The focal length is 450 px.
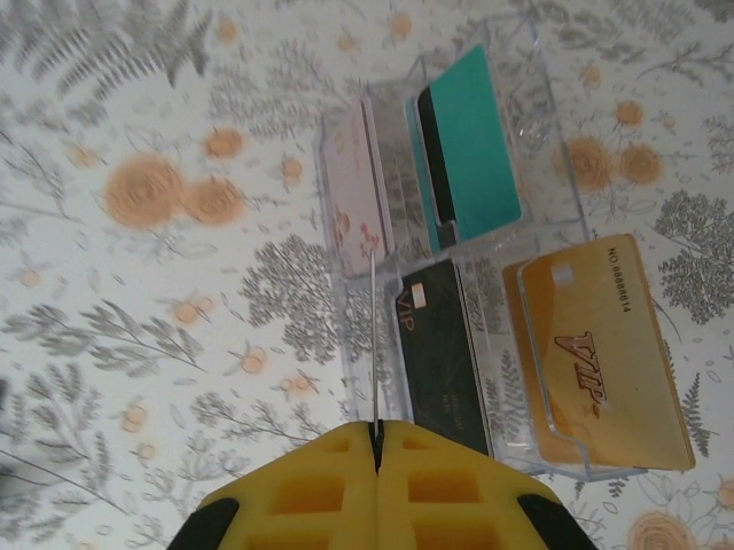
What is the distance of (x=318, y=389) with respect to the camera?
25.3cm

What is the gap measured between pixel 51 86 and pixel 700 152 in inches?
17.05

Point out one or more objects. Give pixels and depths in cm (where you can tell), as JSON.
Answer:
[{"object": "teal card", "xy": [476, 149], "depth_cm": 20.6}, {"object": "clear tray", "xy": [539, 149]}, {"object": "thin card", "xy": [374, 344]}]

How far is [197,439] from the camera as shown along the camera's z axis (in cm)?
24.1

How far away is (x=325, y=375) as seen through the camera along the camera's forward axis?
0.26m

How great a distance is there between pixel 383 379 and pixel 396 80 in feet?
0.64

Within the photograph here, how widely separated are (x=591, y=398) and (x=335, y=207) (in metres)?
0.17

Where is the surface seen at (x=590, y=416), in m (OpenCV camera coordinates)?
(0.088, 0.057, 0.177)

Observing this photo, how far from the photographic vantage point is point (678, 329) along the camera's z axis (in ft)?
0.93

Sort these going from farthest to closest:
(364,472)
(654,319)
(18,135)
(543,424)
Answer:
(18,135)
(543,424)
(654,319)
(364,472)

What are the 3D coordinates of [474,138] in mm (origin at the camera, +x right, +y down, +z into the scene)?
(48, -63, 207)

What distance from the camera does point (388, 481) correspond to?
0.220 feet

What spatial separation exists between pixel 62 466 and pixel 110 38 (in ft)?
0.85

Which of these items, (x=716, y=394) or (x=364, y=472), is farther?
(x=716, y=394)

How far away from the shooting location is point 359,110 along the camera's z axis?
23.9 cm

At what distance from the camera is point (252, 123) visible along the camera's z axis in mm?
282

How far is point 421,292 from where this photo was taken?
214mm
